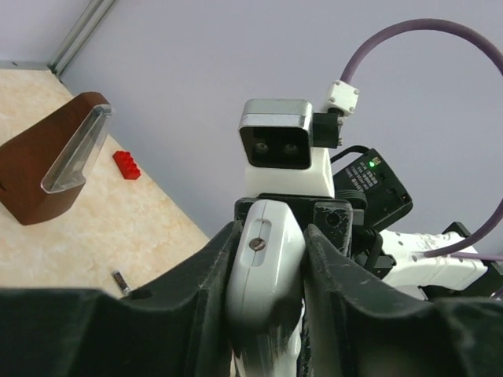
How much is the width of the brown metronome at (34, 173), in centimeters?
That'd be about 11.3 centimeters.

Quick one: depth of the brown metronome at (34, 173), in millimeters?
The brown metronome at (34, 173) sits about 452 millimeters away.

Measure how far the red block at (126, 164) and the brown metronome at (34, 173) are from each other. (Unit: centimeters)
About 26.1 centimeters.

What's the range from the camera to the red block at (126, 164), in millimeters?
711 millimeters.

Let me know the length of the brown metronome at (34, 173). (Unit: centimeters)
Roughly 19.0 centimeters at its longest.

